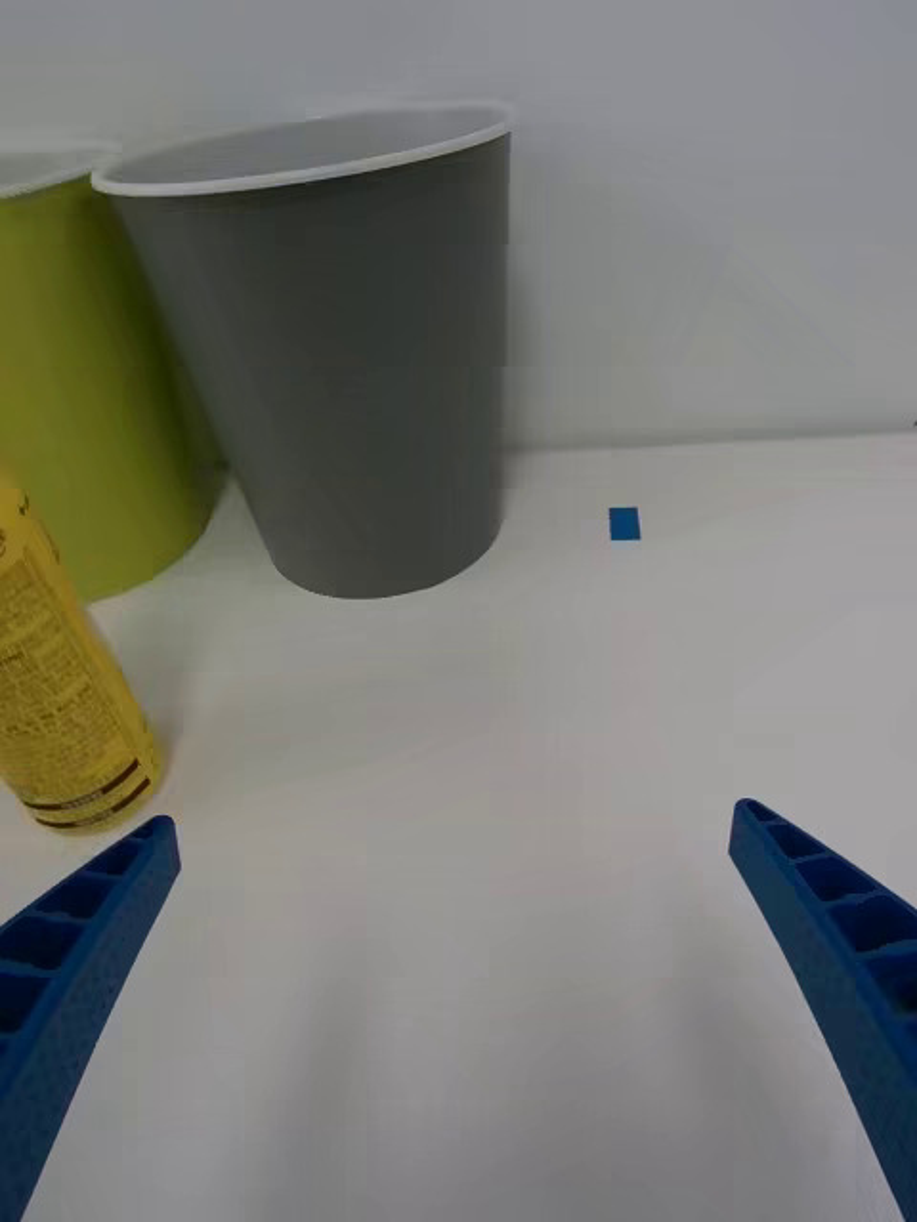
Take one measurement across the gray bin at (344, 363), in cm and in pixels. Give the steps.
Actual size ≈ 28.6 cm
Edges: (297, 121), (368, 597)
Size in the image = √((368 − 297)² + (597 − 121)²) = 481 px
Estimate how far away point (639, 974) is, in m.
0.269
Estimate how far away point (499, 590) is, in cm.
44.5
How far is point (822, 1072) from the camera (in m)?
0.240
